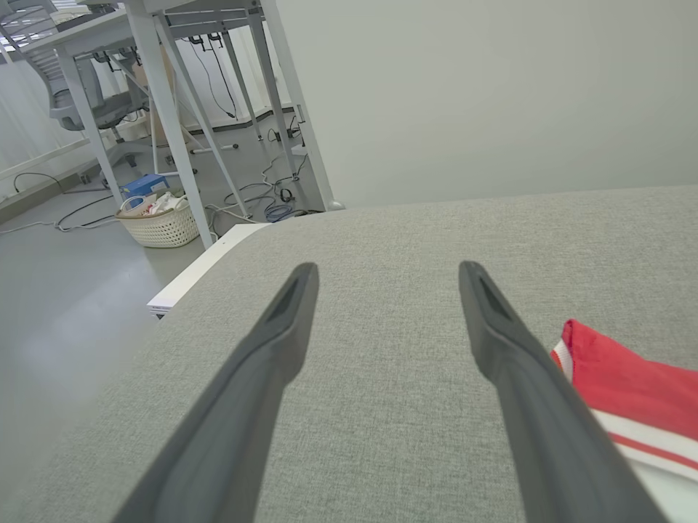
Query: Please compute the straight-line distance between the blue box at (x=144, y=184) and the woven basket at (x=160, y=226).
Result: about 33.9 cm
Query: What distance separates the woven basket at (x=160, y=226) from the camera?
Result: about 139.9 cm
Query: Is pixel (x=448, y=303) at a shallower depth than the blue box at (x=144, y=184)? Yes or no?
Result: yes
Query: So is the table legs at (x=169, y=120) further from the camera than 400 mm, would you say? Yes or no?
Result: yes
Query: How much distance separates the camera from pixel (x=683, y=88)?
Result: about 44.7 cm
